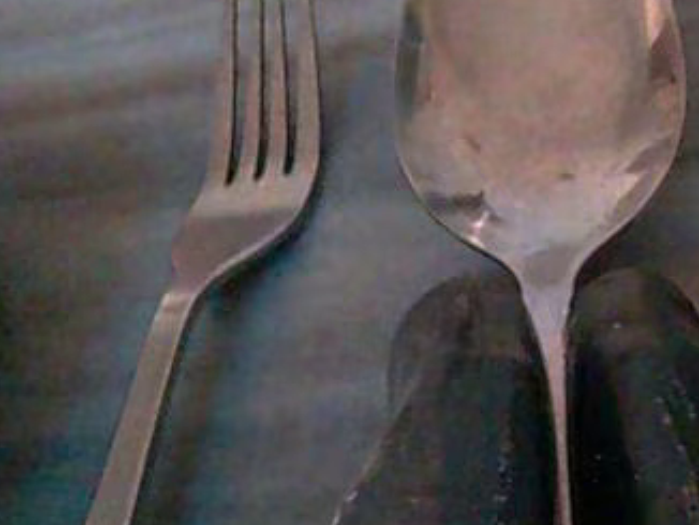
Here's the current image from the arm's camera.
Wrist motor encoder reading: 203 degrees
how far away is the spoon at (543, 52) from the camera in this shot
Reply in plain English. -> The estimated depth of the spoon at (543, 52) from the camera is 12.0 centimeters.
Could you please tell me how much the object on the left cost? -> Sorry, I can't tell its price.
Which one is more in the foreground, the point at (372, 517) or the point at (532, 86)? Reply in plain English. -> Of the two, the point at (372, 517) and the point at (532, 86), the one nearest the camera is the point at (372, 517).
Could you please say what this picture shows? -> It shows a close view of a metal fork and a metal spoon over a streaky grey-blue surface, with dark gripper-like shapes at the lower right.
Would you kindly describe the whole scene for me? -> A metal fork lies on the left and a metal spoon is on the right, both cut off by the edges of the photo. The surface behind them is a blurry, streaky grey-blue. Dark, rounded shapes, probably the gripper's fingers, appear at the lower right around the spoon's handle.
Figure out whether the point at (522, 433) or the point at (569, 41) is nearer the camera. Reply in plain English. -> Checking the point at (569, 41) against the point at (522, 433), the one with less depth is the point at (522, 433).
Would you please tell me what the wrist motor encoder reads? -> The wrist motor encoder reads 203 degrees.
